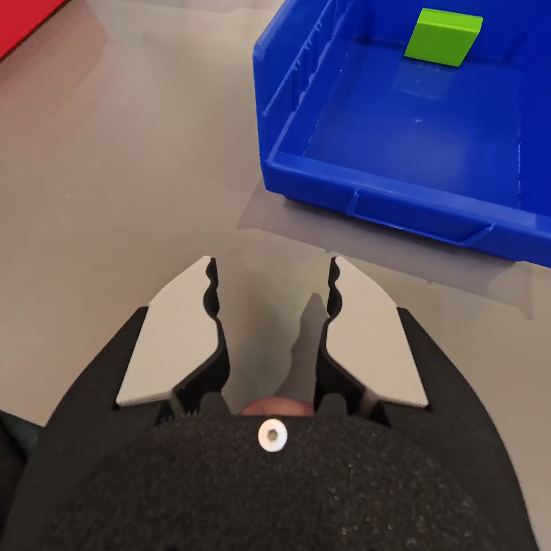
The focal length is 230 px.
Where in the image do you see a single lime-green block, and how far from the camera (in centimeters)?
(442, 37), 24.1 centimeters

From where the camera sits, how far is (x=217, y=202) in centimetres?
20.3

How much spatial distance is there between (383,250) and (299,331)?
0.092m

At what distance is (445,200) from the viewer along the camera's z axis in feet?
0.441

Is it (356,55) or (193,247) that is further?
(356,55)

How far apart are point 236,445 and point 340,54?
1.112 feet

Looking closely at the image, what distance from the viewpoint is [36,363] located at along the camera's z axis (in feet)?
0.515

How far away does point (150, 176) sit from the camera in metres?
0.216

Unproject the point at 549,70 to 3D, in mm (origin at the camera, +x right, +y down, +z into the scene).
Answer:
(245, -184, 207)

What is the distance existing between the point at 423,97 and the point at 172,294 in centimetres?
31.3

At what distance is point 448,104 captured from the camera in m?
0.236

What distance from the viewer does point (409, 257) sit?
0.583ft

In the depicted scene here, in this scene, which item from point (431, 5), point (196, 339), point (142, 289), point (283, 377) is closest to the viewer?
point (196, 339)

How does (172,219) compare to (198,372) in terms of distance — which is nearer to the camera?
(198,372)

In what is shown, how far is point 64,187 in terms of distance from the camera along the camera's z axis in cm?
21.4

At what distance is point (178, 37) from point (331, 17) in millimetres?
234

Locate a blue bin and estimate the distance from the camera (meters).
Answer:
[387,190], 0.138 meters

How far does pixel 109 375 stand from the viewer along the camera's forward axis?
0.065m

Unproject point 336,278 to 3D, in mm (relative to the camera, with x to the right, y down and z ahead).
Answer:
(30, 1, 112)
